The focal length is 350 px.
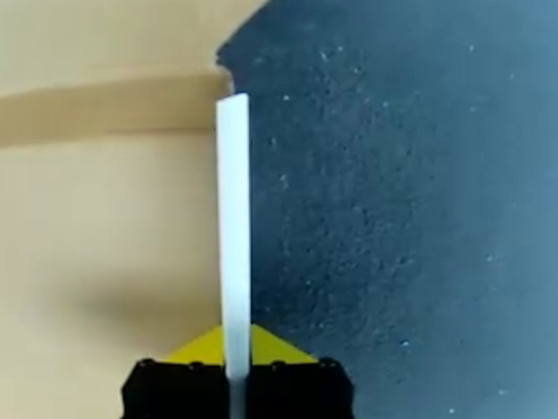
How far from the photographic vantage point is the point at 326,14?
0.103 metres

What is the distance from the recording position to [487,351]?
0.416 feet

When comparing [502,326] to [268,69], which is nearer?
[268,69]

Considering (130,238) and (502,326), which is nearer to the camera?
(130,238)

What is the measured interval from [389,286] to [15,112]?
142 mm

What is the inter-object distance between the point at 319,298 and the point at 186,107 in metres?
0.074

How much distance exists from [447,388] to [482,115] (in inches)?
4.43

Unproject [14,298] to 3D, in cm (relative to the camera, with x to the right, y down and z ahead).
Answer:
(-8.9, 3.2, 9.1)

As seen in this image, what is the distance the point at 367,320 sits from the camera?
0.116m

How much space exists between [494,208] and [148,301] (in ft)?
0.426

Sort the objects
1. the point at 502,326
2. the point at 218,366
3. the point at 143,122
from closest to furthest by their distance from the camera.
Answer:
the point at 218,366 → the point at 143,122 → the point at 502,326

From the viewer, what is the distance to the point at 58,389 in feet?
0.322

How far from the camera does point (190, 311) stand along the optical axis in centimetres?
10.6

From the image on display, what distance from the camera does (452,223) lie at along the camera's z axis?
11.6 cm

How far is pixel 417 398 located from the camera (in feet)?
0.408

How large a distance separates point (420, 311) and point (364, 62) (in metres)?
0.090

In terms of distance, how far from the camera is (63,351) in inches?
3.79

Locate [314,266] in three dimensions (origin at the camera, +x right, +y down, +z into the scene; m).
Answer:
(0.012, 0.018, 0.111)

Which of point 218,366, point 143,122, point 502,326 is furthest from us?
point 502,326

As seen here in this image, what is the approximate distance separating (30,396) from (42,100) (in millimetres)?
114

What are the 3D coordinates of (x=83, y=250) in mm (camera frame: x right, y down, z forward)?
(-59, 13, 94)

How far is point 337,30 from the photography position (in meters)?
0.104

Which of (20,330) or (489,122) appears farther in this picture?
(489,122)
